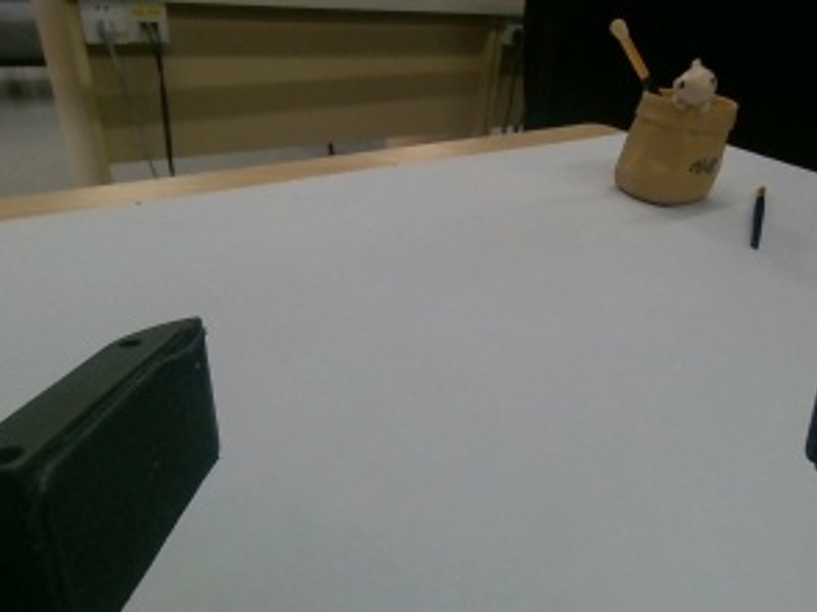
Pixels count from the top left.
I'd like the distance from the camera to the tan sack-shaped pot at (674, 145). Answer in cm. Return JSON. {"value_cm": 45.2}
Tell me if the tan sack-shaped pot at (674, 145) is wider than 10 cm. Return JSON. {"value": false}
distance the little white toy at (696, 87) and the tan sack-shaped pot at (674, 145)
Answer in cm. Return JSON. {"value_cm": 4.3}
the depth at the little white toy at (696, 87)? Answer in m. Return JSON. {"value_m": 0.425}
